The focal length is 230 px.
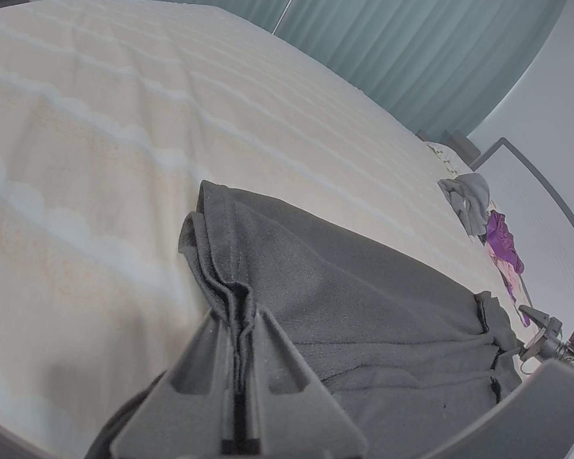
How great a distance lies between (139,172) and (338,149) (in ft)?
0.87

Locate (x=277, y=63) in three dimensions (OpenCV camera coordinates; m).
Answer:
(-0.007, -0.384, 0.443)

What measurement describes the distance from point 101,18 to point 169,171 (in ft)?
1.15

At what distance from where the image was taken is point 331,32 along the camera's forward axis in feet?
3.54

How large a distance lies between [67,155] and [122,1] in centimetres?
55.4

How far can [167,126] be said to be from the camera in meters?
0.14

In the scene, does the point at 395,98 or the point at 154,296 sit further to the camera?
the point at 395,98

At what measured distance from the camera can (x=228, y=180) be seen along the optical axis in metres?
0.15

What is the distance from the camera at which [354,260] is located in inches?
7.05

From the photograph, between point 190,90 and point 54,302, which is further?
point 190,90

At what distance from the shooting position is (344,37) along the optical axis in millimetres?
1096

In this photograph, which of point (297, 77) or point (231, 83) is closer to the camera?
point (231, 83)

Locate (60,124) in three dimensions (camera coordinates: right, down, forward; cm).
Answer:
(-14.1, -6.2, 8.6)

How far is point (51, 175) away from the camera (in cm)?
7.4

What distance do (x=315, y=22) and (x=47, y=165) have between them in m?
1.58

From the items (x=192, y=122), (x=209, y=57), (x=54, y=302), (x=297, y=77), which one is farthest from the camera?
(x=297, y=77)

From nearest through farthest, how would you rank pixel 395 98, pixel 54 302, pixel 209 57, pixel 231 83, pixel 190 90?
pixel 54 302
pixel 190 90
pixel 231 83
pixel 209 57
pixel 395 98

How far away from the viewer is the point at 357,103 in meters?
0.69

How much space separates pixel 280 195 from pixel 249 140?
2.51 inches

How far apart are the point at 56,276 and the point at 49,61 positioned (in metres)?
0.21

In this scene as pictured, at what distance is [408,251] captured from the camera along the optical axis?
259 mm

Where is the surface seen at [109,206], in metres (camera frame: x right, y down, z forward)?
(-0.089, -0.009, 0.092)

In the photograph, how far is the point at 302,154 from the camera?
0.24m
